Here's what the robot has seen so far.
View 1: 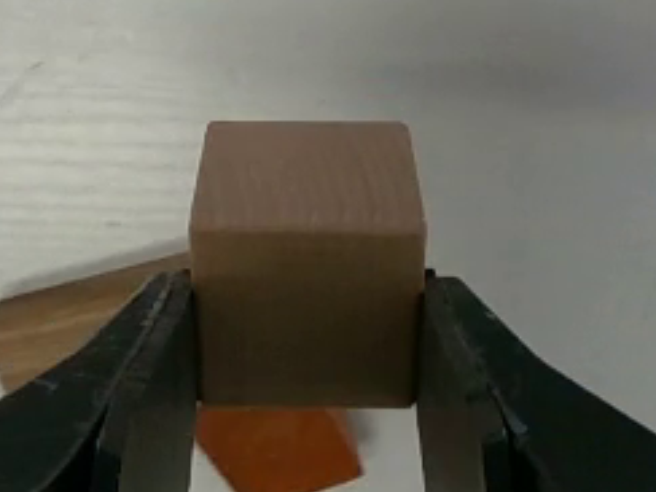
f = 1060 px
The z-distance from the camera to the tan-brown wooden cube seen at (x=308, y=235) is 132 mm.
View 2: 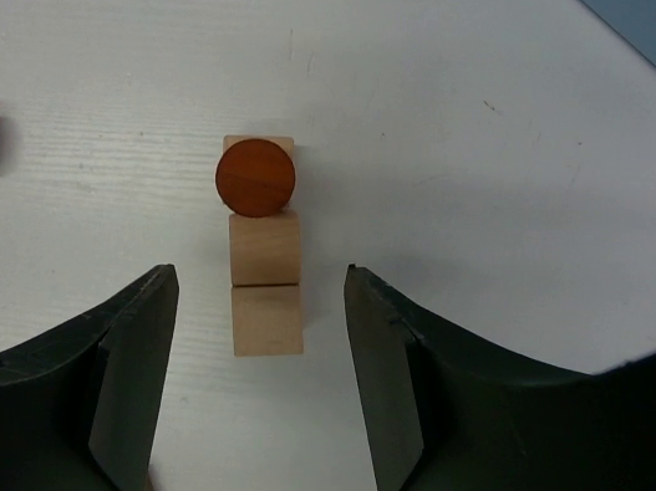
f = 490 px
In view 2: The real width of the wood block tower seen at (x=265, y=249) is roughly 29 mm.
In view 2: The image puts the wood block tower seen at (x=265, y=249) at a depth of 206 mm.
